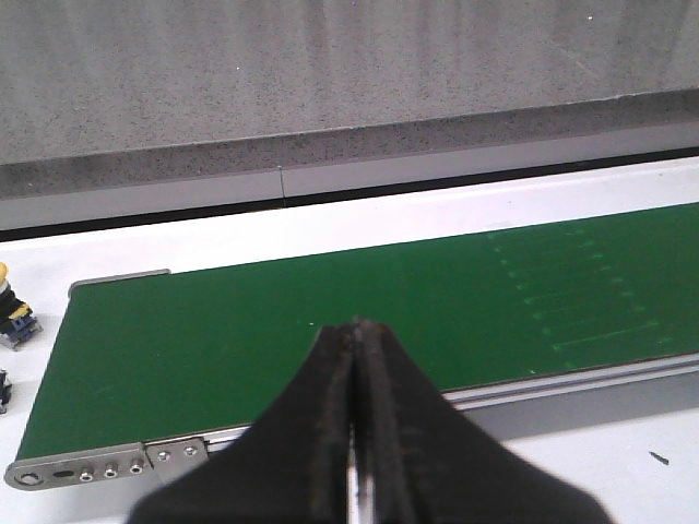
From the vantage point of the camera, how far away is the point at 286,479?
6.2cm

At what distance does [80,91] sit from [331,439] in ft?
2.27

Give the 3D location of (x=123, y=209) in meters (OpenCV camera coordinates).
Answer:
(-0.250, -0.032, 0.594)

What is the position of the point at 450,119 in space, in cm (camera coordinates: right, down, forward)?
(10.7, -12.7, 57.5)

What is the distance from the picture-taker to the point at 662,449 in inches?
14.79

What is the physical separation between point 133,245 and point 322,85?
282 millimetres

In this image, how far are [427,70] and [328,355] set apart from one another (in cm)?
61.4

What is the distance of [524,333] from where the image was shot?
375mm

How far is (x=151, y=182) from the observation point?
571 mm

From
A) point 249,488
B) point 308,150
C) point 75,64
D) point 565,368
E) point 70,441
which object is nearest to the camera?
point 249,488

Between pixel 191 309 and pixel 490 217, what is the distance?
337mm

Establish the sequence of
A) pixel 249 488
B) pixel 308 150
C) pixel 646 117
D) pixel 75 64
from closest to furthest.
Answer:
1. pixel 249 488
2. pixel 308 150
3. pixel 646 117
4. pixel 75 64

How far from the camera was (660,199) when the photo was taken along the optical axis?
23.67 inches

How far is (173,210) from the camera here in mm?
606

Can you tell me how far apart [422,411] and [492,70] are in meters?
0.64

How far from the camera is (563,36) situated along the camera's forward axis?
735 mm

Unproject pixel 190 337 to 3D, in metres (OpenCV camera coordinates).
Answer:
(-0.114, 0.072, 0.384)

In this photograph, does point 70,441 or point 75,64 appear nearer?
point 70,441

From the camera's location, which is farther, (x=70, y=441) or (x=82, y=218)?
(x=82, y=218)

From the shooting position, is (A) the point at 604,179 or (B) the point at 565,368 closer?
(B) the point at 565,368

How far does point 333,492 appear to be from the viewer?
0.215 ft

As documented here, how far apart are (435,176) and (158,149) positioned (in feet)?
1.01

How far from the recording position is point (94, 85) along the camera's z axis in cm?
66.1
